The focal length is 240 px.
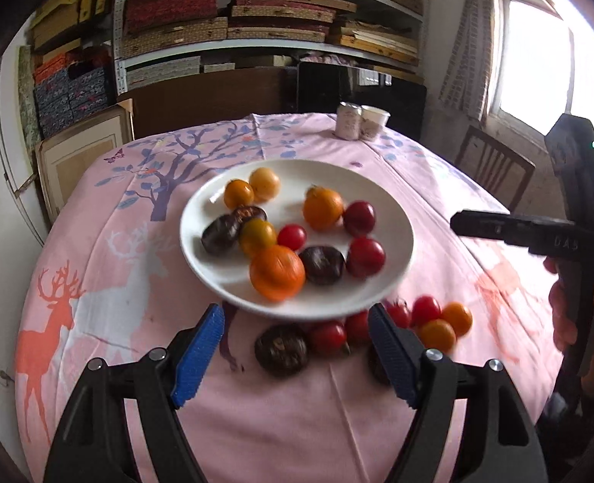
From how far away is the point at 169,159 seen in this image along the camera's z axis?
410mm

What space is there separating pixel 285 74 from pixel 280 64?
110mm

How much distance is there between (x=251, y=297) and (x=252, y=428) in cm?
10.8

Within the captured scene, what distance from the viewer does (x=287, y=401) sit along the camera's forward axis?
0.143 meters

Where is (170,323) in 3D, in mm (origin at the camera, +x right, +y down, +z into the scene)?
(-112, 72, 178)

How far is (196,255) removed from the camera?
0.207 meters

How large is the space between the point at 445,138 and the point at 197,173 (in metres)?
1.633

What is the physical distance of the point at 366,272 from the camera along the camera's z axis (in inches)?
8.11

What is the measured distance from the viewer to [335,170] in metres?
0.335

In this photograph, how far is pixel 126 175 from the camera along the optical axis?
1.197ft

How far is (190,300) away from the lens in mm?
198

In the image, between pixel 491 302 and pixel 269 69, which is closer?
pixel 491 302

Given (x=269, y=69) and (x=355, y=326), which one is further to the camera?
(x=269, y=69)

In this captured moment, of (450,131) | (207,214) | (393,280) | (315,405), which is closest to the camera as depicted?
(315,405)

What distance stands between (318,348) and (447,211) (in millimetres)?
327

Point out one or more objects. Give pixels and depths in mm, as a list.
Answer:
- worktop (299, 435): 123 mm

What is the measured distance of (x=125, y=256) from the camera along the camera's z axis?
0.222 metres

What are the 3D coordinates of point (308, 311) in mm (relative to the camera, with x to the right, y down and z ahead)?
(9, 53, 174)
